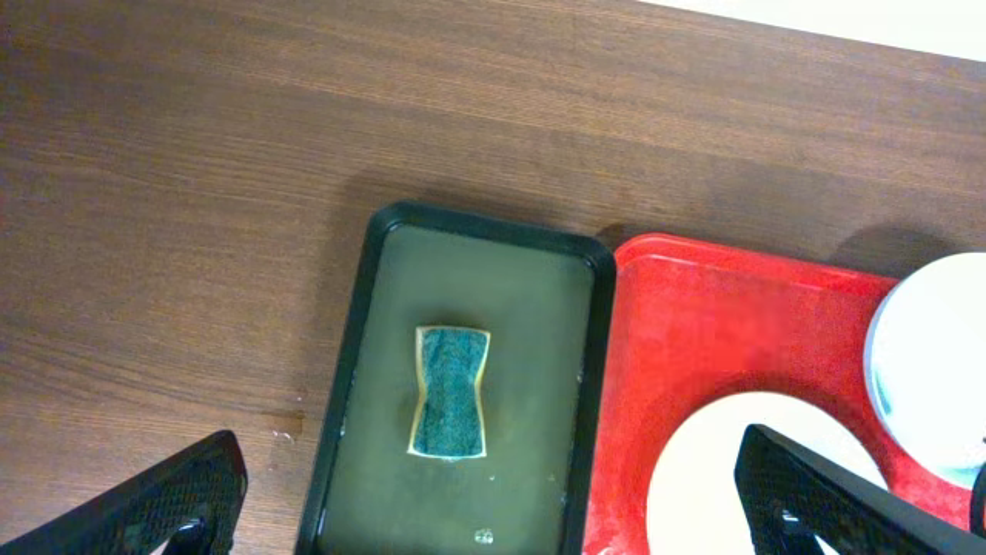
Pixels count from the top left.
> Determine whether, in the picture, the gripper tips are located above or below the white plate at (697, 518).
Above
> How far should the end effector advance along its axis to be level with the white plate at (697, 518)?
About 7.4 in
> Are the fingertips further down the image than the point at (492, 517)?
No
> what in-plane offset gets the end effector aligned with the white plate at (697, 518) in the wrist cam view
Right 6.1 in; down 10.2 in
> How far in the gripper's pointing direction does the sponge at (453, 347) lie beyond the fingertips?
About 9.1 in
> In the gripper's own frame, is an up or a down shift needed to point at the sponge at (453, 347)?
Down
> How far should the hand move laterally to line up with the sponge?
Left 1.2 in
